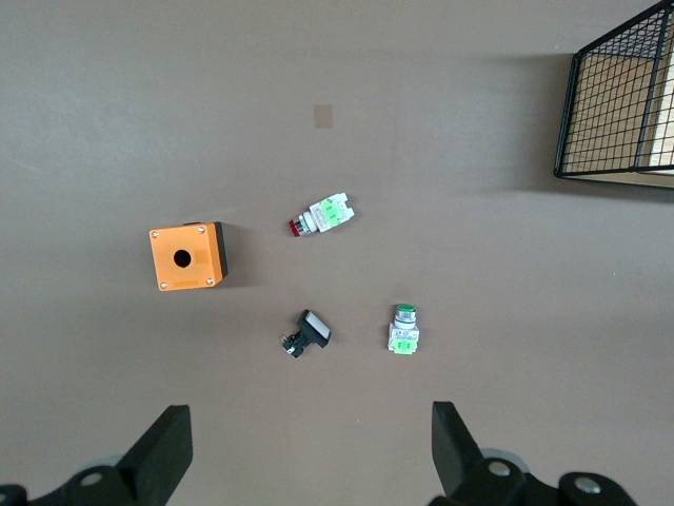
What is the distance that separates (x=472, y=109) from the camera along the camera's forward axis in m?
0.530

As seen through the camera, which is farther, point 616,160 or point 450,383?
point 450,383

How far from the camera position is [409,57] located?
0.519 metres

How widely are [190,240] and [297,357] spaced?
224 millimetres

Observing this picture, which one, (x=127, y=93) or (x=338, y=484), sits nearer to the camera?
(x=127, y=93)

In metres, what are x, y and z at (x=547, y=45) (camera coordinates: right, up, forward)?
(0.265, 0.271, 0.518)

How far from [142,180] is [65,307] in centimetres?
21.4

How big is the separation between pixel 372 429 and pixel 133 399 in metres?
0.356

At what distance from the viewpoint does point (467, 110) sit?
53.0cm

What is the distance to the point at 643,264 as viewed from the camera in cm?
56.6

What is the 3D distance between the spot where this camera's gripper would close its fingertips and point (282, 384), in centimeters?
45.2

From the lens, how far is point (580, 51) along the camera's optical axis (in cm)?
51.0

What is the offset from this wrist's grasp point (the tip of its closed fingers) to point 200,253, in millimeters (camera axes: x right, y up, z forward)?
(-160, 67, 333)

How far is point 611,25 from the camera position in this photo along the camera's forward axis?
51.5 cm

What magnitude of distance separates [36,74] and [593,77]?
0.711 metres

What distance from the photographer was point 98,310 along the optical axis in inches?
22.55

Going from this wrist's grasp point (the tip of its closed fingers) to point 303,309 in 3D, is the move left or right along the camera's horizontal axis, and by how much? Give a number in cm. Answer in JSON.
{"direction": "left", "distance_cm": 4.1}

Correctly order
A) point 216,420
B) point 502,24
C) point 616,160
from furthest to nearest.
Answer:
point 216,420, point 502,24, point 616,160

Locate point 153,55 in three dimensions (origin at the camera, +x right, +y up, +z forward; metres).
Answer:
(-0.239, 0.258, 0.516)

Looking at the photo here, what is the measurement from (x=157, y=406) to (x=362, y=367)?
30.9 cm

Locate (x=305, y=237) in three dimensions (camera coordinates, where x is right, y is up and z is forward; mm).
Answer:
(-47, 27, 557)

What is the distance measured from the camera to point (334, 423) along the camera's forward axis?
1.983 ft

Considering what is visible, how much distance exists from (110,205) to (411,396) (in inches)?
19.72

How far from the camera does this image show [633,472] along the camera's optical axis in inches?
24.43

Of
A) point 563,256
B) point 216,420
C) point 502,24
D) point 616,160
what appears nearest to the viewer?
point 616,160

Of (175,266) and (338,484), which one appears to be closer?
(175,266)

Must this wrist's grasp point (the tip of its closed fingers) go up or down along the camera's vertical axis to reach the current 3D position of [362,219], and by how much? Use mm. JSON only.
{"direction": "up", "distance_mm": 113}
